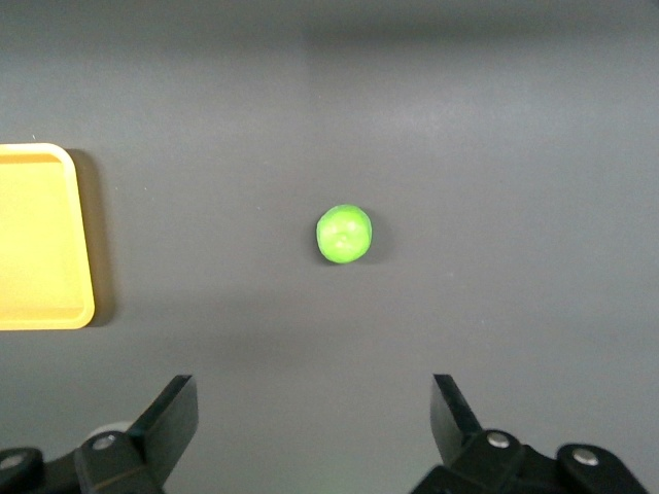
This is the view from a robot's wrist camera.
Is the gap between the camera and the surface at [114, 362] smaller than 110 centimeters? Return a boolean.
True
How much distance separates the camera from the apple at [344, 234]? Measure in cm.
49.1 centimeters
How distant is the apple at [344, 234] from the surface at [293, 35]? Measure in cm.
27.5 centimeters
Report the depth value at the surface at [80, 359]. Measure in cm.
61.8 centimeters
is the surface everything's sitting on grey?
yes, it's grey
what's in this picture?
a small bright green round object sits on a plain grey surface, with part of a yellow tray at the left and two black gripper fingers at the bottom.
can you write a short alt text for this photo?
a robot gripper over a grey surface with a green round object and a yellow tray.
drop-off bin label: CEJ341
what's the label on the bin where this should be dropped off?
CEJ341
